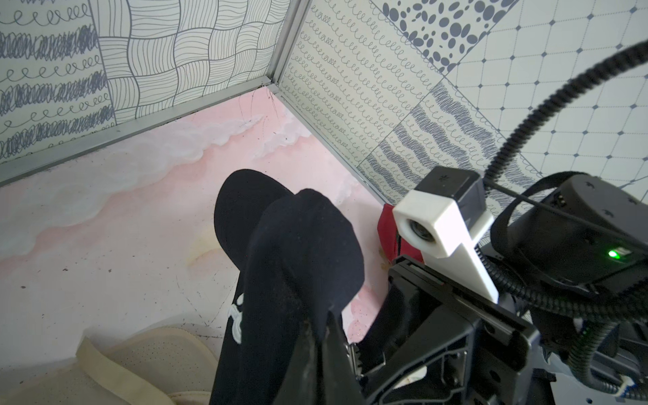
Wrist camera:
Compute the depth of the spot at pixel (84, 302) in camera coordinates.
251 mm.
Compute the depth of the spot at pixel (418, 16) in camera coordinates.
432 mm.
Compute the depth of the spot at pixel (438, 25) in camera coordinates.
424 mm.
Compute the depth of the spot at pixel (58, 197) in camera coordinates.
280 mm.
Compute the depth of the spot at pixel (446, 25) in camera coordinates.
418 mm.
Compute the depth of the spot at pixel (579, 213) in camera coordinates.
145 mm.
